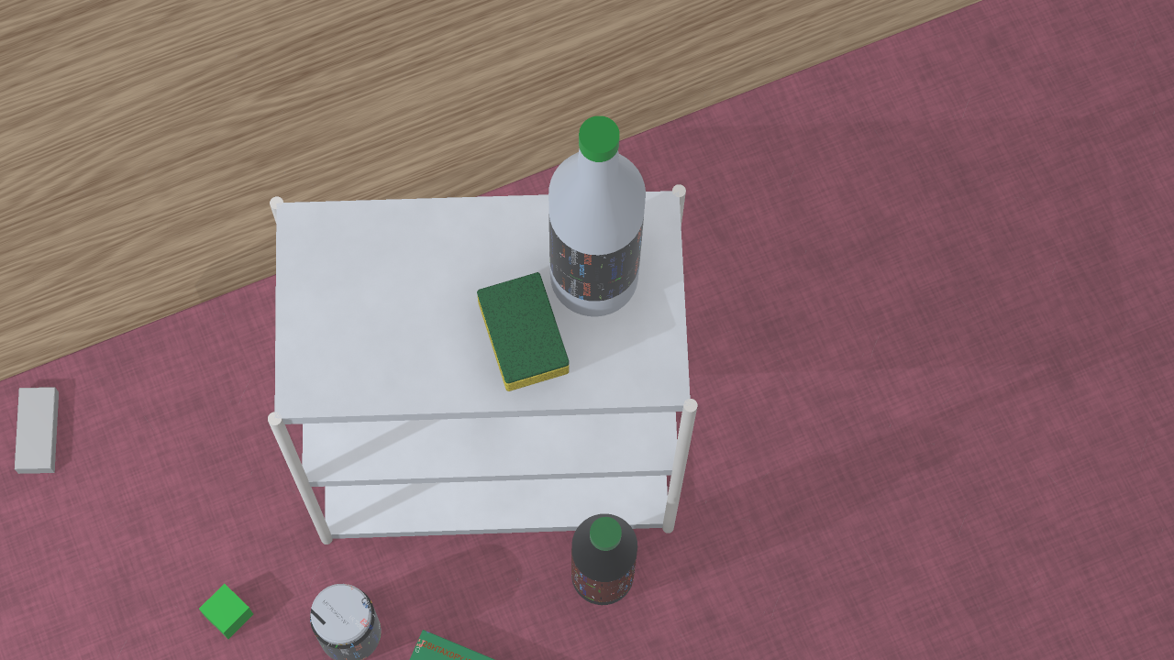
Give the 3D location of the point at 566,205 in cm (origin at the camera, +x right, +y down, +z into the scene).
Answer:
(-1.6, -9.6, 173.6)

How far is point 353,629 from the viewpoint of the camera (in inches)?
85.54

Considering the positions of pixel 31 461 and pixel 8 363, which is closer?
pixel 31 461

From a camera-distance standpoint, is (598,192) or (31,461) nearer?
(598,192)

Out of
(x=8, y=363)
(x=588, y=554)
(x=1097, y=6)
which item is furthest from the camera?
(x=8, y=363)

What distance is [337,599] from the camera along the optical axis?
2.182m

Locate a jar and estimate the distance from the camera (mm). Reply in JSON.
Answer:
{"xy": [345, 622], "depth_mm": 2175}

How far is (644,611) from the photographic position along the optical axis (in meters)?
2.285

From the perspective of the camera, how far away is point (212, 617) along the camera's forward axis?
2.244m

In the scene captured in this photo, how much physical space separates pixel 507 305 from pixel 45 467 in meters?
0.659

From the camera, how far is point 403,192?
3.267m

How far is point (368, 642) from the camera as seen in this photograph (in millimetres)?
2211

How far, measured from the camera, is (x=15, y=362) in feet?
10.430

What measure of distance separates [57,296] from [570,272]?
5.124ft

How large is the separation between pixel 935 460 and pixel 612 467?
41.6cm

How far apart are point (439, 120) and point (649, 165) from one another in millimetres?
917

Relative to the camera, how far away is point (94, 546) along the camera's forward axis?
230.2cm

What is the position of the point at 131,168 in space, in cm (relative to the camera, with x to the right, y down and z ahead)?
(-66.3, -23.6, 327.5)
